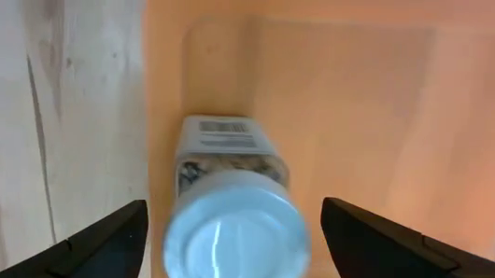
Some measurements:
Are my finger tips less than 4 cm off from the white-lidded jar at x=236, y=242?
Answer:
yep
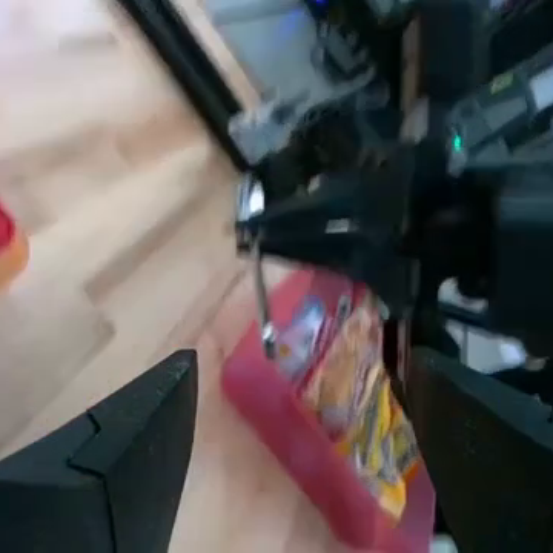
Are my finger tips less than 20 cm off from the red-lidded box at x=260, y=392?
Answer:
nope
